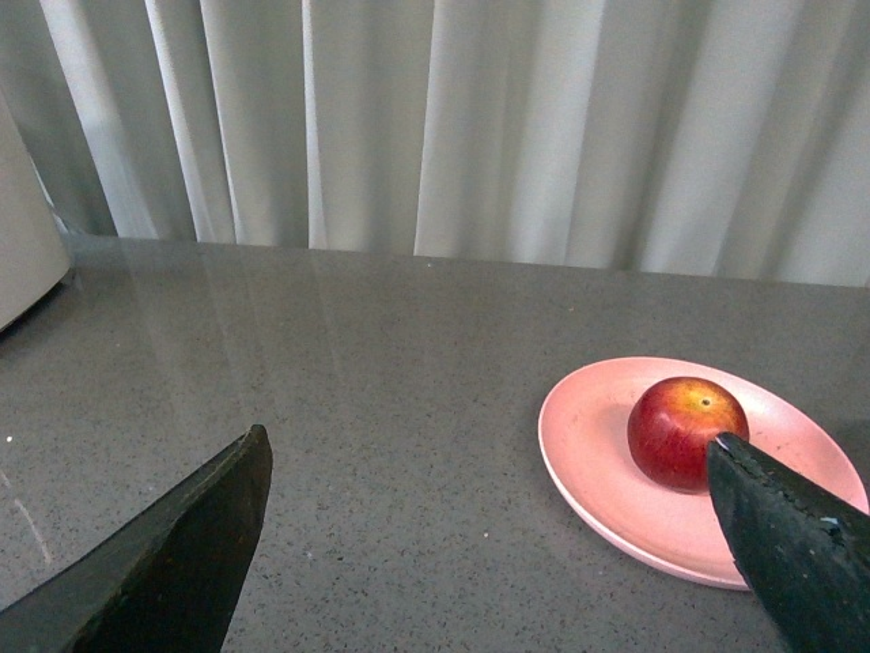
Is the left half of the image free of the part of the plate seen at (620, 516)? yes
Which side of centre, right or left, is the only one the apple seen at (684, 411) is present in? right
